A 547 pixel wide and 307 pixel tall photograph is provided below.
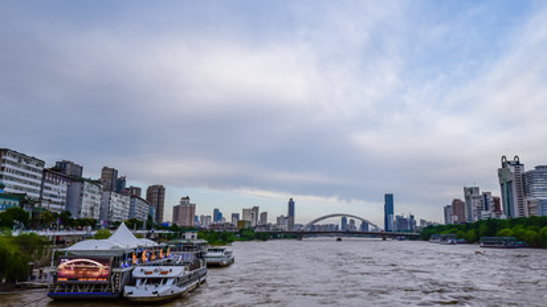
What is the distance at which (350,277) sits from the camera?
2215 inches

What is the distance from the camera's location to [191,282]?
145ft

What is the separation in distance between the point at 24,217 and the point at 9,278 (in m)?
38.4

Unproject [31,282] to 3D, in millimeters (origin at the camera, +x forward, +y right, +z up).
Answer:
(45683, -24356, -13237)

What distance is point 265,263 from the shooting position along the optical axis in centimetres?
8006

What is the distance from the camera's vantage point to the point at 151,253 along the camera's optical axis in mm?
58563

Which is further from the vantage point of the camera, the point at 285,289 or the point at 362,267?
the point at 362,267

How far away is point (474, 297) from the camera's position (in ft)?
123

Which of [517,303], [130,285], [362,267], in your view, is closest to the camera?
[517,303]

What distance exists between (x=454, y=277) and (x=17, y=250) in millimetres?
50970

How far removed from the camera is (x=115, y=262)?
40035mm

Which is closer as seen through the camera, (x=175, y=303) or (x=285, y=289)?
(x=175, y=303)

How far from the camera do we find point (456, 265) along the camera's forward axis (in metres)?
73.3

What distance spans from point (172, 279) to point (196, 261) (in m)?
12.4

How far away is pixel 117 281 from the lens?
38237 mm

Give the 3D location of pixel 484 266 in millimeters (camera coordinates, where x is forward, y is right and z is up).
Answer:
(69097, 37048, -19952)

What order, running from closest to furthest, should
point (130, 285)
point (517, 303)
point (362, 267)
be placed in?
point (517, 303), point (130, 285), point (362, 267)

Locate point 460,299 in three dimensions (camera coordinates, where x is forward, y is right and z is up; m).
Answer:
(36.35, 17.19, -13.47)

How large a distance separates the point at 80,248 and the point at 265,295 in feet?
57.0

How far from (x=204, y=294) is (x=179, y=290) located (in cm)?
482

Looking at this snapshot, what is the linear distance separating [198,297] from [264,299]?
7.04 metres

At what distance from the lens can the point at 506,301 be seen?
34.8m

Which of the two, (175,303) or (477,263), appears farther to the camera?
(477,263)
